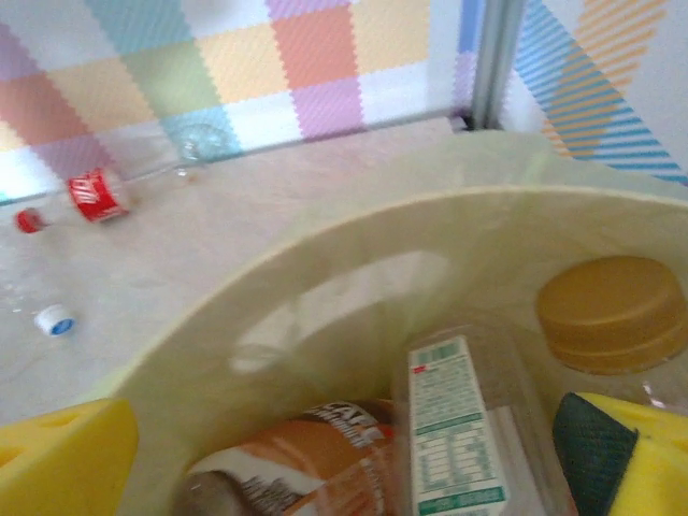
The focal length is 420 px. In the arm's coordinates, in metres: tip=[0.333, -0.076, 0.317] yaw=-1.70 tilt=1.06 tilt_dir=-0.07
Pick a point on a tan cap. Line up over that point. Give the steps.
Tan cap: pixel (613, 314)
Spot straight below the gripper: (365, 465)
Gap right in the image ≈ 0.076 m
Gap up in the image ≈ 0.033 m
Image right, in the arm's axes = (cos(yaw), sin(yaw)) = (cos(-1.70), sin(-1.70)) = (-0.129, -0.992)
Image up, in the arm's axes = (-sin(yaw), cos(yaw)) = (0.992, -0.129)
Move = gap right × image right + gap up × image up = 0.076 × (-0.129, -0.992) + 0.033 × (0.992, -0.129) = (0.023, -0.080) m
Goal = tip + move = (0.333, -0.076) + (0.023, -0.080) = (0.356, -0.156) m
Distance to move = √(0.023² + (-0.080)²) = 0.083 m
Lined up already (within 0.02 m)? 0.083 ≥ 0.02, so no
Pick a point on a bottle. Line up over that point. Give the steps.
Bottle: pixel (320, 462)
Spot straight below the gripper: (365, 465)
Gap right in the image ≈ -0.015 m
Gap up in the image ≈ 0.000 m
Image right, in the arm's axes = (cos(yaw), sin(yaw)) = (cos(-1.70), sin(-1.70)) = (-0.129, -0.992)
Image up, in the arm's axes = (-sin(yaw), cos(yaw)) = (0.992, -0.129)
Move = gap right × image right + gap up × image up = -0.015 × (-0.129, -0.992) + 0.000 × (0.992, -0.129) = (0.002, 0.015) m
Goal = tip + move = (0.333, -0.076) + (0.002, 0.015) = (0.335, -0.061) m
Distance to move = √(0.002² + 0.015²) = 0.015 m
Lined up already (within 0.02 m)? 0.015 < 0.02, so yes
